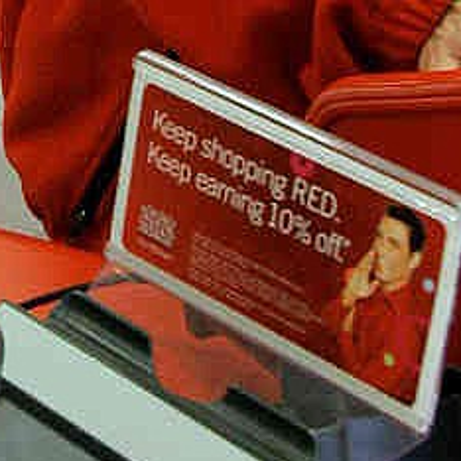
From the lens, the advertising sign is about 77.7 centimeters away.
